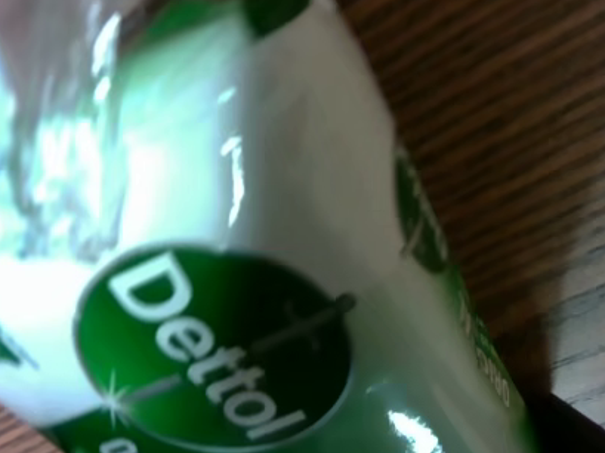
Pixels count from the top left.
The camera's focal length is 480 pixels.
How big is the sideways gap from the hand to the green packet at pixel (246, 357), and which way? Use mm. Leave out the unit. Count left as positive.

+11

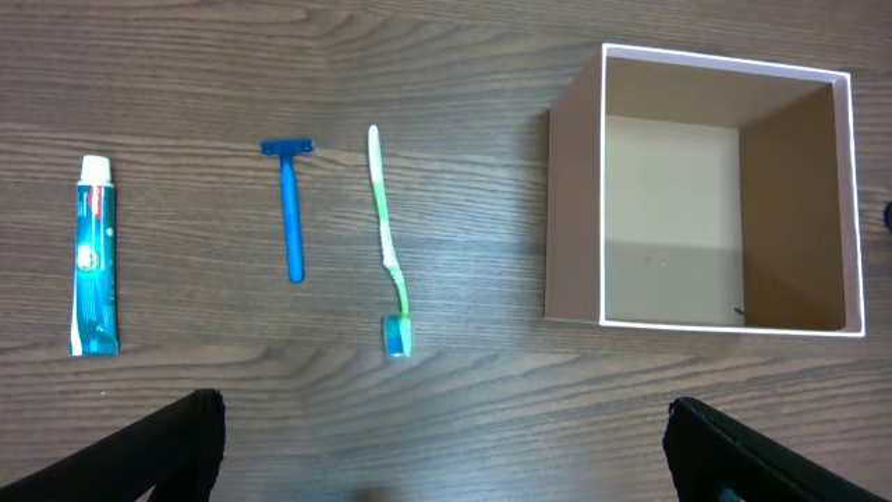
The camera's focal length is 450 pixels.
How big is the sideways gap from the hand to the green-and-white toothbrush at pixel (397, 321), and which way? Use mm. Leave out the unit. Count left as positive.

+38

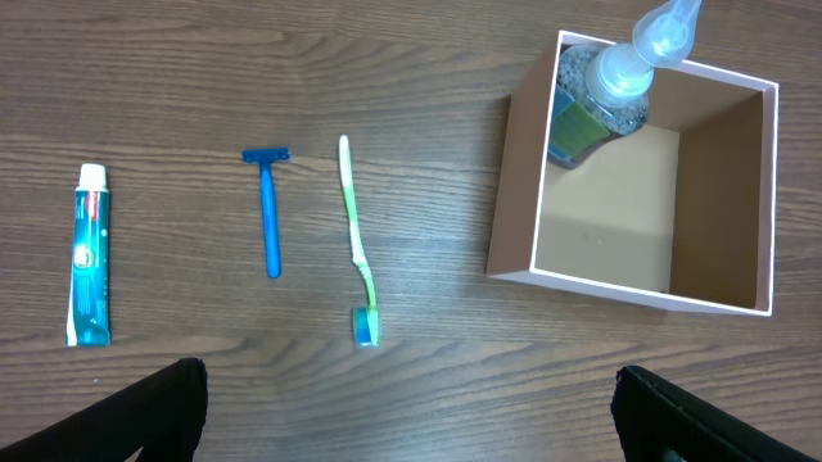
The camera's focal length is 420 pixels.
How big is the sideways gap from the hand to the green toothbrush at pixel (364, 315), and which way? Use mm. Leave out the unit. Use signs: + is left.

+41

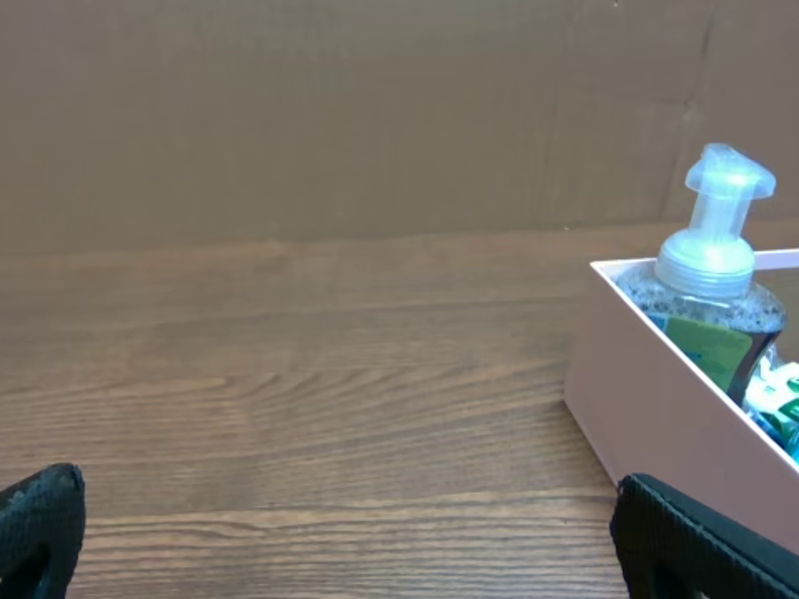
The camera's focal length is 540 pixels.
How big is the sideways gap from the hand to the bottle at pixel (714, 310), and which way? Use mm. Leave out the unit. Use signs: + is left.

-181

